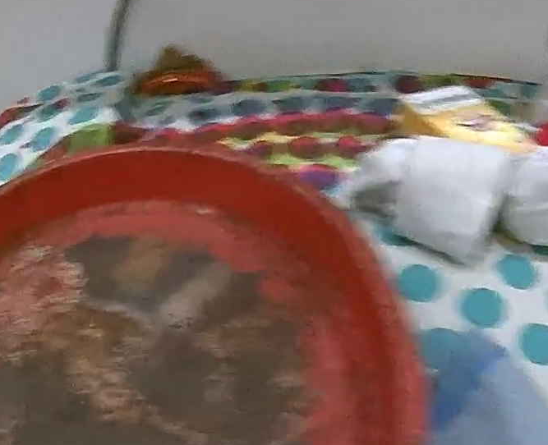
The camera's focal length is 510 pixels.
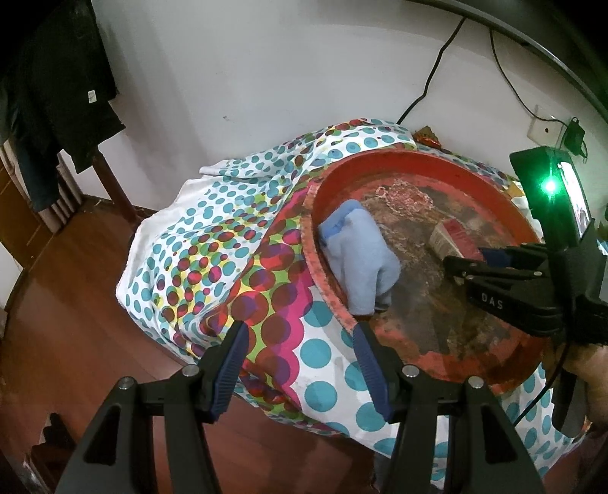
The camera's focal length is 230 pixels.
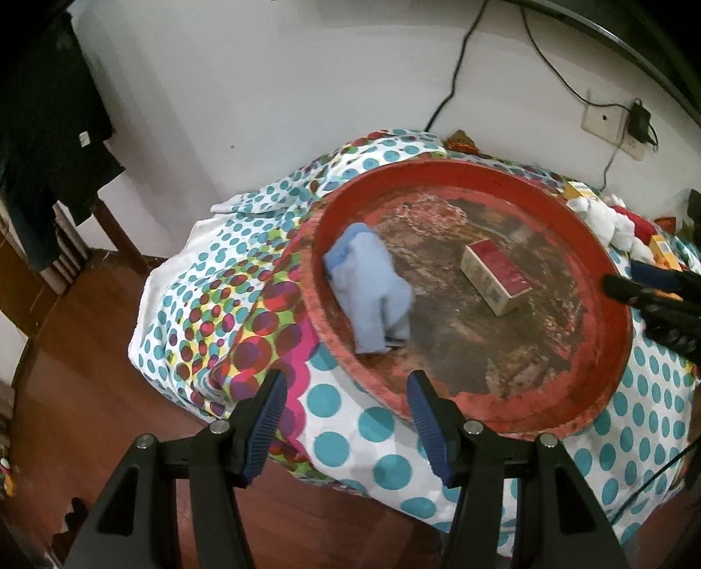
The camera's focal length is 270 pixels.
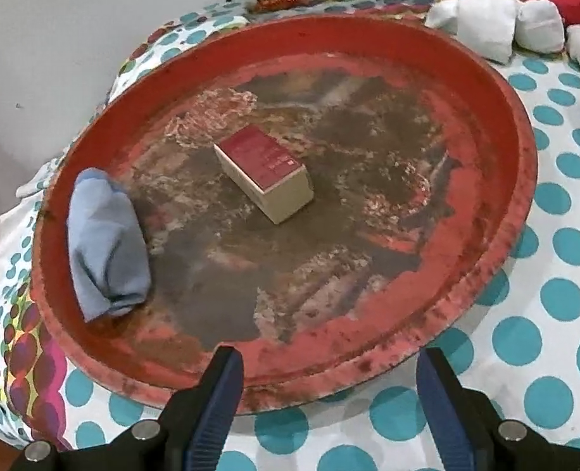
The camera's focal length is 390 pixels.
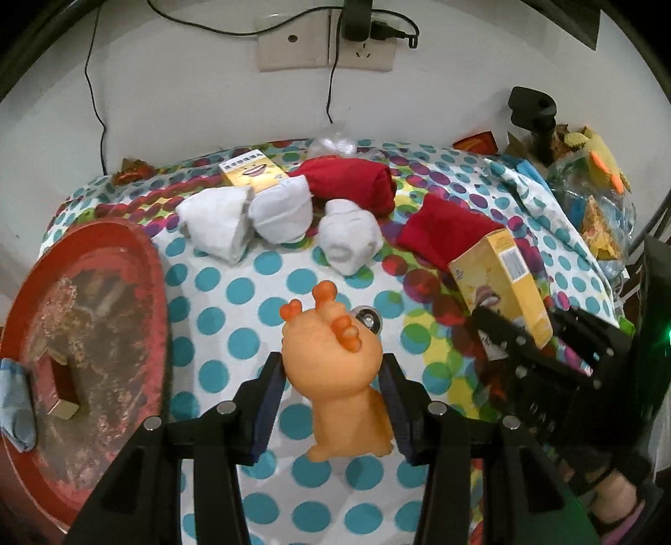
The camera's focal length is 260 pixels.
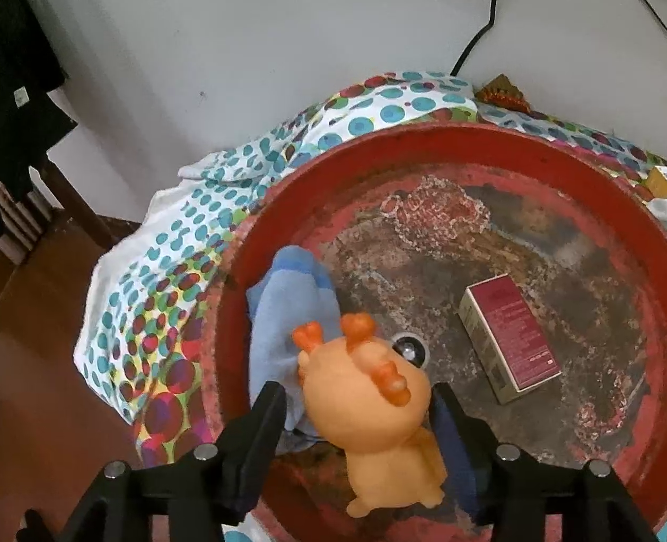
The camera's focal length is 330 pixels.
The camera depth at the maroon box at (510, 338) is 140 mm.
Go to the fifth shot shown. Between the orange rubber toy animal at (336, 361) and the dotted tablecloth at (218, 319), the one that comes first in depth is the orange rubber toy animal.
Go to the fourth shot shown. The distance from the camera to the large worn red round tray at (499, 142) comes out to 205 mm.
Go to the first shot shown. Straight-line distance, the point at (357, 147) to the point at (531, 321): 167 mm.
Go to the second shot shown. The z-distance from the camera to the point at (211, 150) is 644 mm.
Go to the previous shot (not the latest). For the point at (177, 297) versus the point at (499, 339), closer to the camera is the point at (499, 339).
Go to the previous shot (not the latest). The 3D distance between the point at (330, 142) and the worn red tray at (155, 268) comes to 233 mm.
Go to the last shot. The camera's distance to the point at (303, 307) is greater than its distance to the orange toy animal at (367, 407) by 61 mm.
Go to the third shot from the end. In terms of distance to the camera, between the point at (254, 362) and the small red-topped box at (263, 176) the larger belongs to the small red-topped box at (263, 176).
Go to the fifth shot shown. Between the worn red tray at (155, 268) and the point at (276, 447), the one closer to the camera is the point at (276, 447).
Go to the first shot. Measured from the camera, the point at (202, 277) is 269 mm away.
